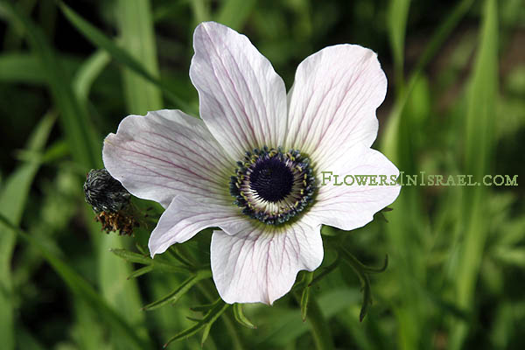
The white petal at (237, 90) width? Roughly 1.5 cm
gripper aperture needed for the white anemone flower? Roughly 4.9 cm
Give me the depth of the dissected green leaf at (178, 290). Roughly 15.0 cm
